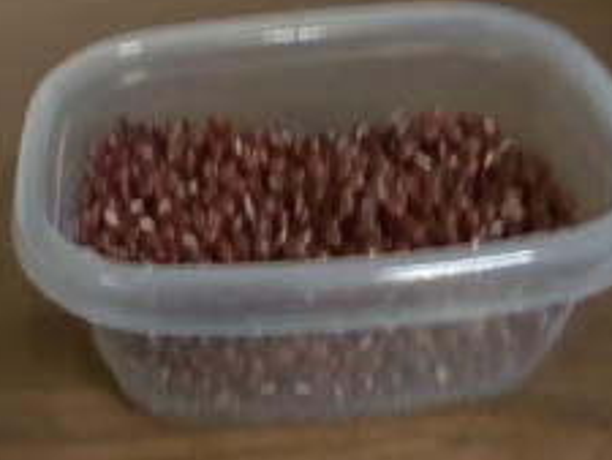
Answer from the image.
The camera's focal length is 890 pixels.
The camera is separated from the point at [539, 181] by 26cm.
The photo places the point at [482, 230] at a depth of 25cm.
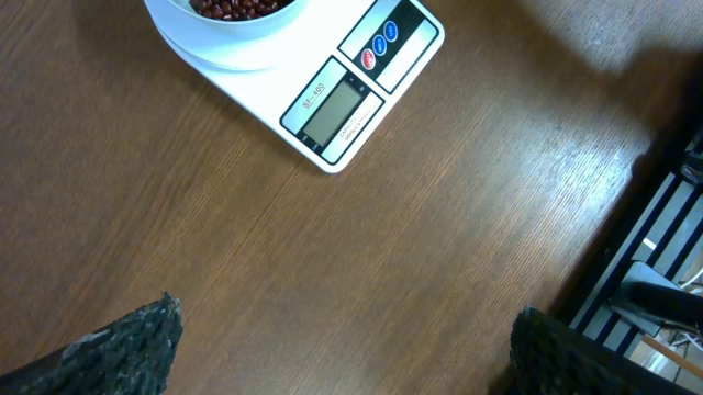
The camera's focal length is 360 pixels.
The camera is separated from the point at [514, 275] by 31cm.
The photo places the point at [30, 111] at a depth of 28cm.
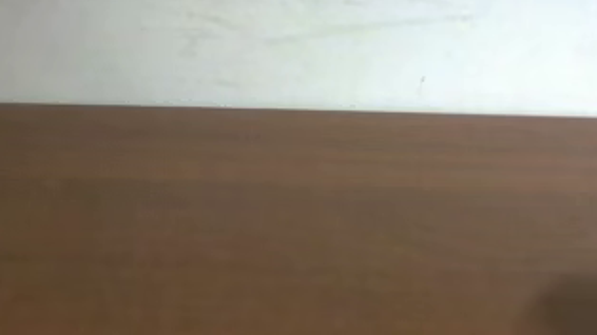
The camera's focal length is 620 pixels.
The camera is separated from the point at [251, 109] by 63cm.
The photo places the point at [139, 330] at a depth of 34cm.
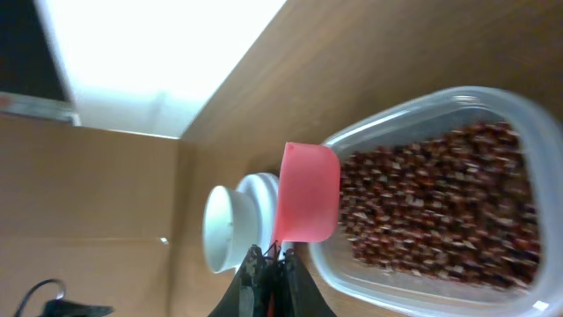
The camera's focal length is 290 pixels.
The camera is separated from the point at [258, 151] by 52cm.
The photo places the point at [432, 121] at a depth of 17cm.
